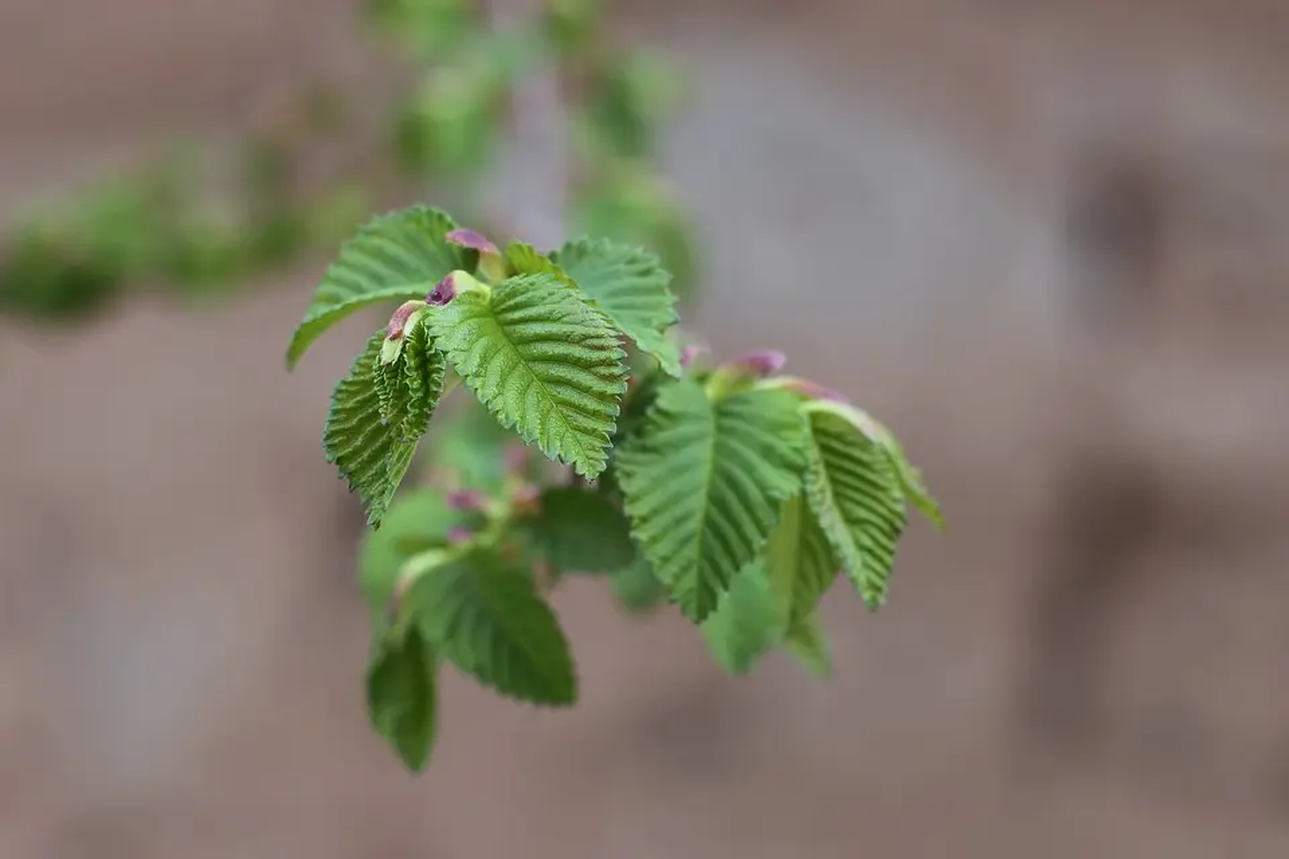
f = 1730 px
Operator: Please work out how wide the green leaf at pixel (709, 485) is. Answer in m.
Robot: About 0.023 metres across.
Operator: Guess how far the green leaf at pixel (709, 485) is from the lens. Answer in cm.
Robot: 23.6 centimetres, roughly.
